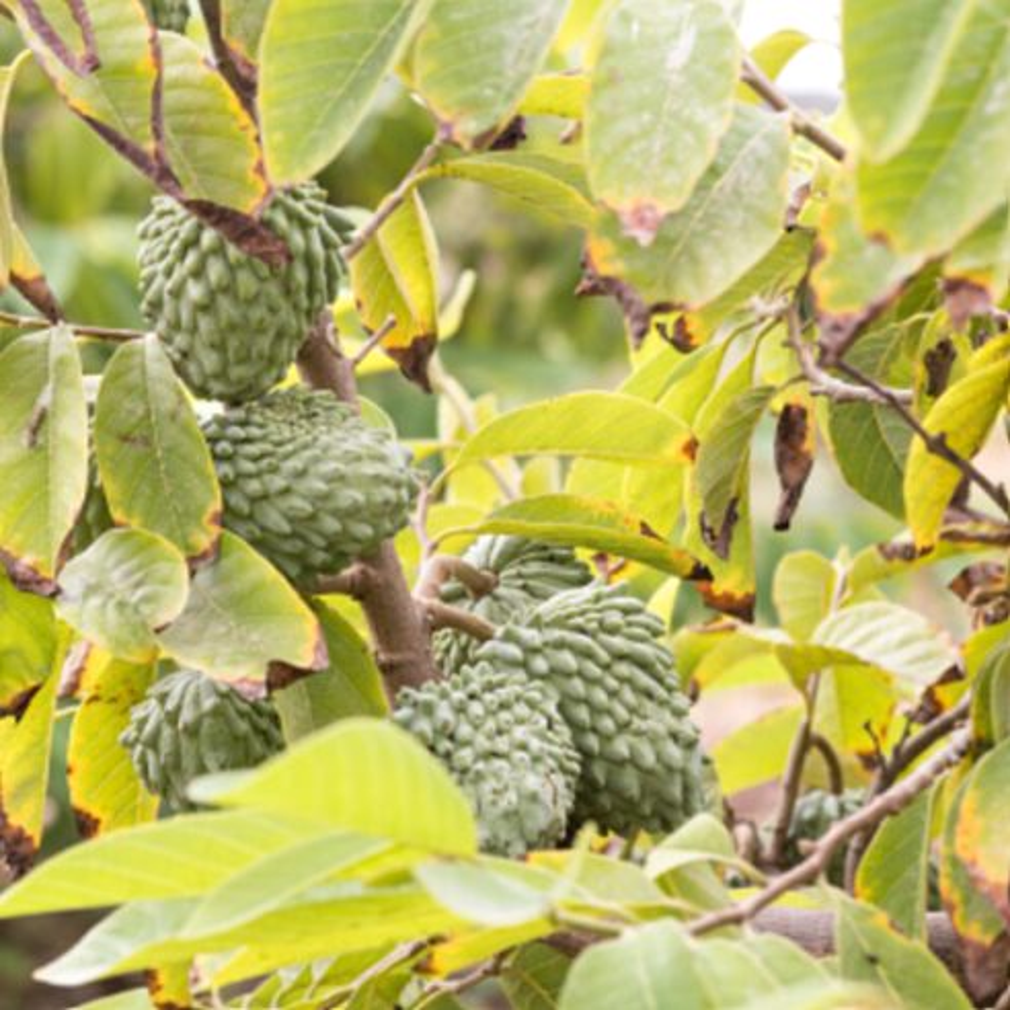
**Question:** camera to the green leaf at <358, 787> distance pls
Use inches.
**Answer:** Approximately 34.3 inches.

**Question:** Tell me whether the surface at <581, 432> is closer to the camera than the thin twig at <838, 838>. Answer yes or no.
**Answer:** No.

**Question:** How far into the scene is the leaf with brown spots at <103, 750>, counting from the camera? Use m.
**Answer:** Approximately 1.271 meters.

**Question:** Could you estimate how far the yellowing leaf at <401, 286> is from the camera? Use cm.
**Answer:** Approximately 132.3 centimeters.

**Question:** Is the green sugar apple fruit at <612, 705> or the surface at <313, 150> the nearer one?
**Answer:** The surface at <313, 150>.

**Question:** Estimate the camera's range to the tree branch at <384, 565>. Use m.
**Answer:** Approximately 1.228 meters.

